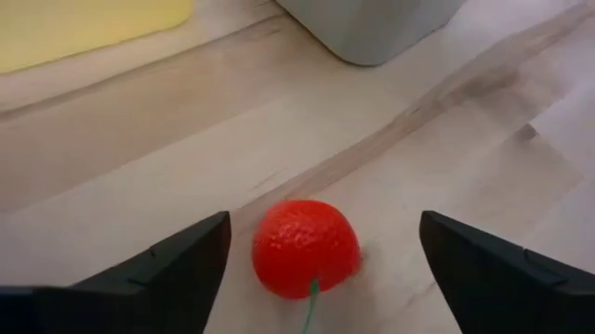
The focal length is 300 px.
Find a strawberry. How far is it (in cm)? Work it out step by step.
Position in the image: (305, 248)
Edges: (271, 291), (338, 209)
Span in the image = √((338 − 271)² + (291 − 209)²) = 106 px
True span ≈ 3.9 cm
Distance = focal length × true span ÷ span in the image = 300 × 3.9 ÷ 106 = 11.0 cm
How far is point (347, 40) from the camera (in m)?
0.17
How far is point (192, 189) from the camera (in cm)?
13.4
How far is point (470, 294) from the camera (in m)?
0.08
